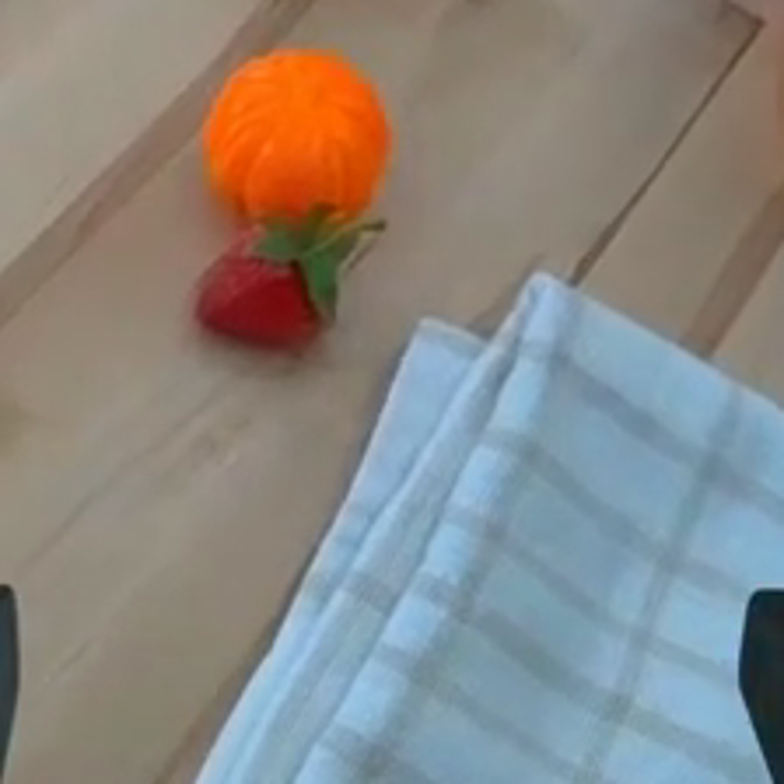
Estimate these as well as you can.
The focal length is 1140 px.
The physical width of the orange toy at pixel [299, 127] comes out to 0.052 m.
